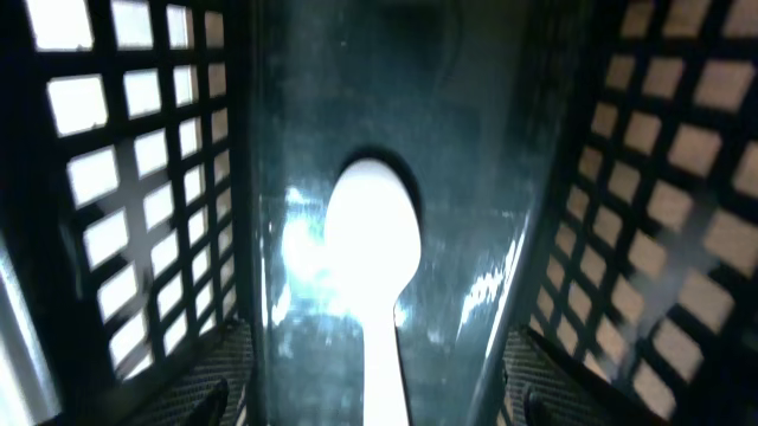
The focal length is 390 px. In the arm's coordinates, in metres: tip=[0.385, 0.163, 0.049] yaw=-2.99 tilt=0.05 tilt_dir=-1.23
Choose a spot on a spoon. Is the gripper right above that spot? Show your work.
Spoon: at (372, 237)
Where the gripper would land: (376, 268)
Error right in the picture ≈ -0.001 m
Error up in the picture ≈ 0.011 m
Picture right, in the arm's axes = (cos(yaw), sin(yaw)) = (cos(-2.99), sin(-2.99)) = (-0.989, -0.151)
Picture up, in the arm's axes = (-sin(yaw), cos(yaw)) = (0.151, -0.989)
Move = error right × picture right + error up × picture up = -0.001 × (-0.989, -0.151) + 0.011 × (0.151, -0.989) = (0.003, -0.011) m
Goal = tip + move = (0.385, 0.163) + (0.003, -0.011) = (0.388, 0.152) m
Length of the move = √(0.003² + (-0.011)²) = 0.011 m
Lined up (within 0.02 m)? 0.011 < 0.02, so yes
